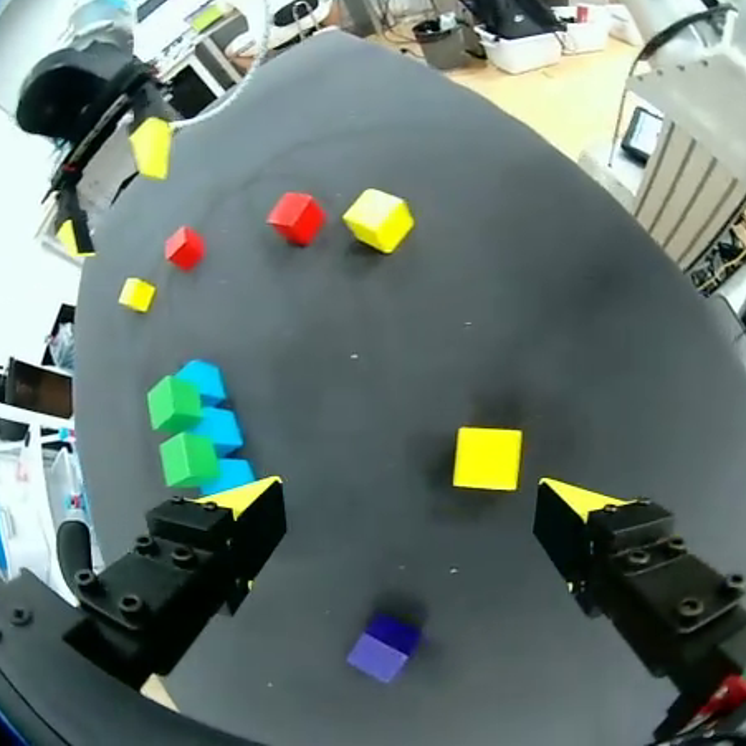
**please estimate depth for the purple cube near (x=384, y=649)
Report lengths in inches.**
Its depth is about 5.8 in.

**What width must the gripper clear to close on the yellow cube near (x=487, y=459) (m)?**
0.032 m wide.

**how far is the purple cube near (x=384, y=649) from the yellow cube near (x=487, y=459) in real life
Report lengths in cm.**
I get 12.9 cm.

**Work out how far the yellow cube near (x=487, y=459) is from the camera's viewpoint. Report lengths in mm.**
Roughly 164 mm.

